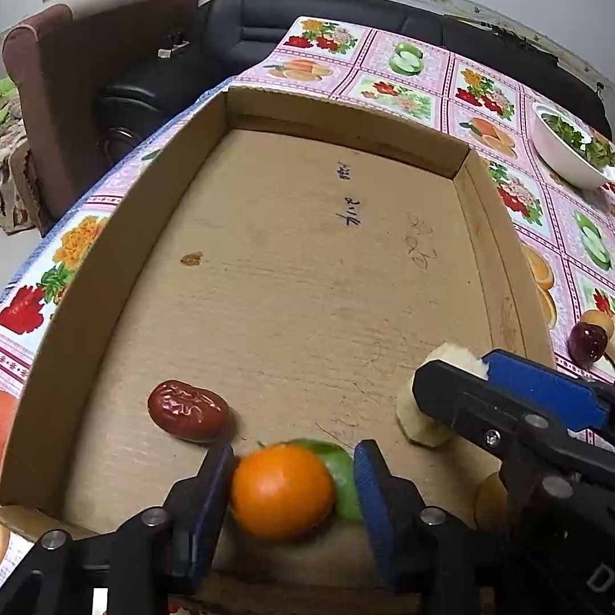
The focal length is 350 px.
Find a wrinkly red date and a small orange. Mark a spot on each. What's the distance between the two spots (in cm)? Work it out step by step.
Wrinkly red date: pixel (188, 411), depth ~ 12.0 cm
Small orange: pixel (282, 491), depth ~ 10.0 cm
Difference across the image ~ 4.0 cm
Depth difference = 12.0 - 10.0 = 2.0 cm
Straight-line distance = sqrt(difference across the image**2 + depth difference**2) = sqrt(4.0**2 + 2.0**2) = 4.5 cm
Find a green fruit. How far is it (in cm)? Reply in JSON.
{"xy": [346, 480], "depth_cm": 12.0}
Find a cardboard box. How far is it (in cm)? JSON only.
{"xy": [94, 350], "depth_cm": 13.5}
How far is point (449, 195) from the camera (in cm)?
23.2
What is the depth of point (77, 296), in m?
0.121
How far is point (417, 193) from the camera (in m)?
0.224
